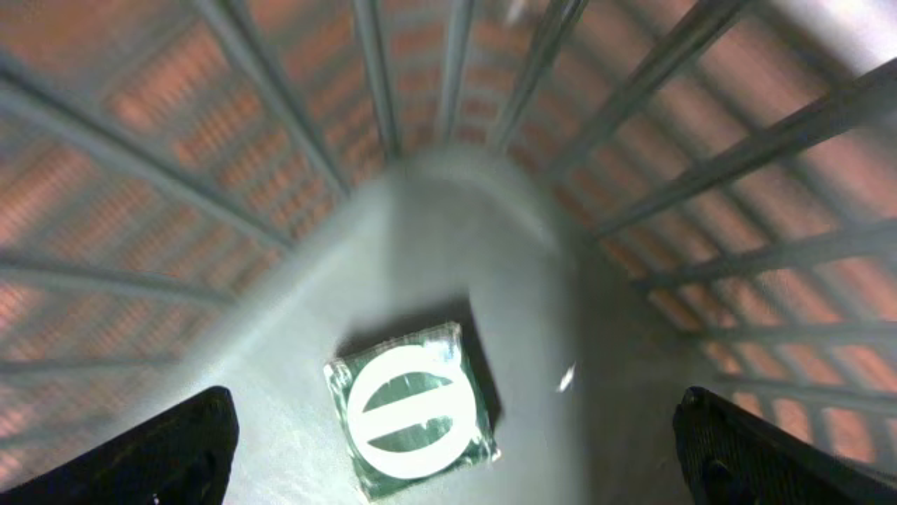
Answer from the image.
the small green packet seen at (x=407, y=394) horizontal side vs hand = Left
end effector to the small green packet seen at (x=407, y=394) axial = 3.4 inches
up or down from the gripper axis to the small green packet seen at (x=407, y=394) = Down
